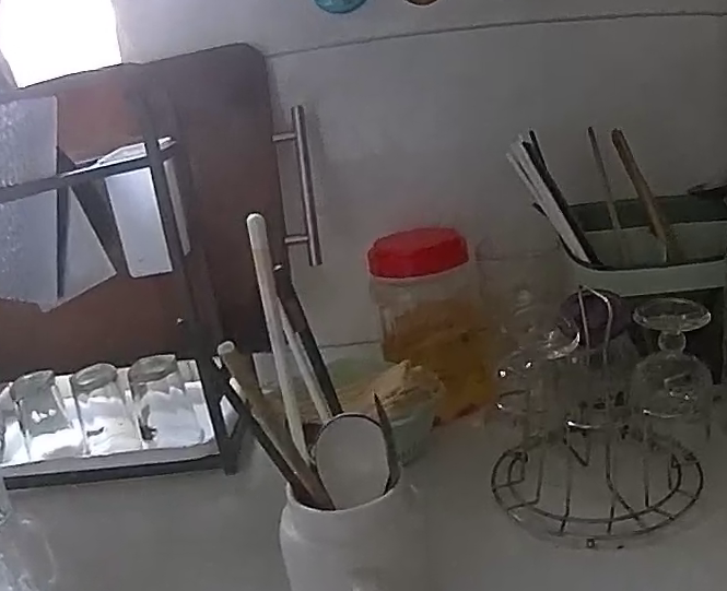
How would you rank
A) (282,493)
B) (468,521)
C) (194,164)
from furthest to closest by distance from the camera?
1. (194,164)
2. (282,493)
3. (468,521)

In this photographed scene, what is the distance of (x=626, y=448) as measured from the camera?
0.663m

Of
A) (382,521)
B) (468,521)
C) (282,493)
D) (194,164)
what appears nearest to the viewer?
(382,521)

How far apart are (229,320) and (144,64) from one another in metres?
0.275

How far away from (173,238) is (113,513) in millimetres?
257

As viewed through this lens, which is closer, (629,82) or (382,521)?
(382,521)

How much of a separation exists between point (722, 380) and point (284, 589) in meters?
0.397

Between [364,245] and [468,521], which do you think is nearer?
[468,521]

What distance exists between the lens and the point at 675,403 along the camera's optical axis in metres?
0.594

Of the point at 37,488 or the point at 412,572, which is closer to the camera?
the point at 412,572

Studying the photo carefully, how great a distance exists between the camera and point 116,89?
69.3cm

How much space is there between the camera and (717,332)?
676 mm

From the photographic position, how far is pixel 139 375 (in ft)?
2.509

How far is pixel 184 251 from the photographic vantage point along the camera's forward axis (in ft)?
2.294

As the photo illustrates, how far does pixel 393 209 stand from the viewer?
0.820m

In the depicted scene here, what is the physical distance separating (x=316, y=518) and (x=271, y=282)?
0.441 feet

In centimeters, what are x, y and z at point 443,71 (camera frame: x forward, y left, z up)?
(76.8, -7.6, 22.1)

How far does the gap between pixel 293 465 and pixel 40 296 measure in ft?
1.279

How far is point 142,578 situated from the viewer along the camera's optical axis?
1.957ft

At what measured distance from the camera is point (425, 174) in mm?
804

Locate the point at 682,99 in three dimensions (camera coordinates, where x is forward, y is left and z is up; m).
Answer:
(0.749, -0.314, 0.203)

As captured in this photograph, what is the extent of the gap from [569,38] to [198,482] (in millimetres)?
552

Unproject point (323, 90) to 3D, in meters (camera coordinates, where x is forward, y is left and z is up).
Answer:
(0.787, 0.040, 0.205)
